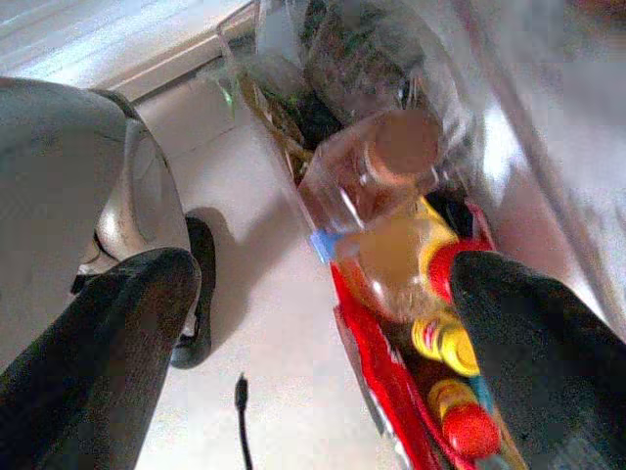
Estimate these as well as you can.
The depth of the spot at pixel (401, 427) is 29 centimetres.
Depth-wise, the spot at pixel (43, 56) exceeds the spot at pixel (457, 282) by 35 centimetres.
Along the camera's viewing axis, the spot at pixel (491, 212) is 32 centimetres out.
In terms of distance to the camera, between the spot at pixel (105, 255) and the spot at pixel (177, 420) the larger belongs to the spot at pixel (177, 420).
The z-distance from the camera to the spot at pixel (84, 30) is 46 centimetres.
The distance separating the spot at pixel (401, 427) and the spot at pixel (491, 212) is roughly 18 centimetres.
The 3D distance between the spot at pixel (457, 282) and the spot at pixel (105, 255) comes to 18 centimetres.
